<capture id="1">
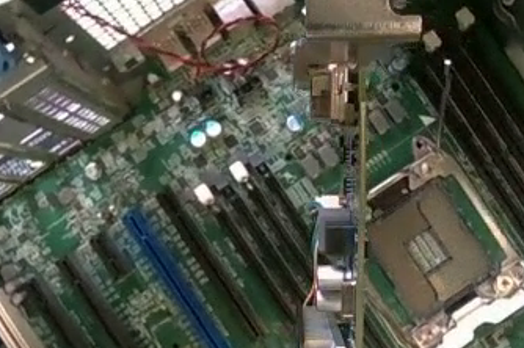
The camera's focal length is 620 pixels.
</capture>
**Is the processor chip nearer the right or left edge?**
right

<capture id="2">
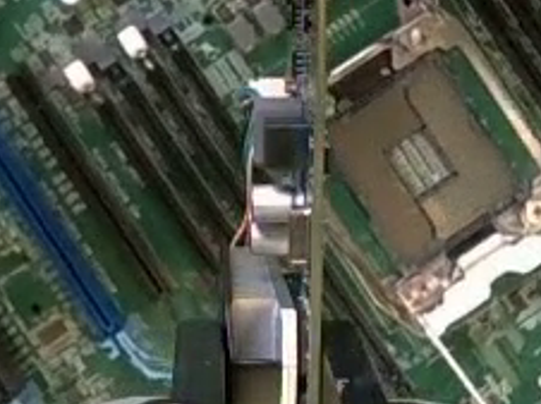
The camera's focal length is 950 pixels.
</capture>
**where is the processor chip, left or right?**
right

